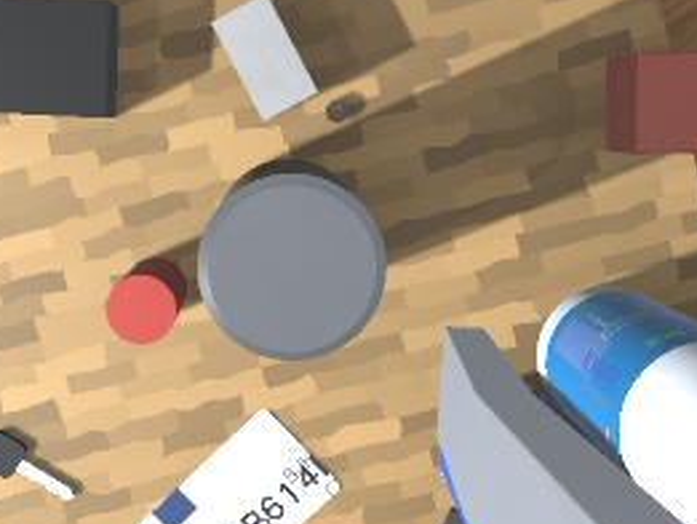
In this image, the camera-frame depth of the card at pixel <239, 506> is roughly 48.1 cm.
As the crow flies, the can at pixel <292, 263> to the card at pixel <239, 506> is 18.3 cm.
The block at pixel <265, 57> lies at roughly 42.5 cm from the camera.
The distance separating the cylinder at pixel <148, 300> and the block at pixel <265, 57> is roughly 11.5 cm.
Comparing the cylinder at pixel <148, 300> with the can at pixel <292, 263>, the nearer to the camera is the can.
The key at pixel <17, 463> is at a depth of 46.8 cm.
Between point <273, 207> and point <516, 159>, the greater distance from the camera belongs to point <516, 159>.
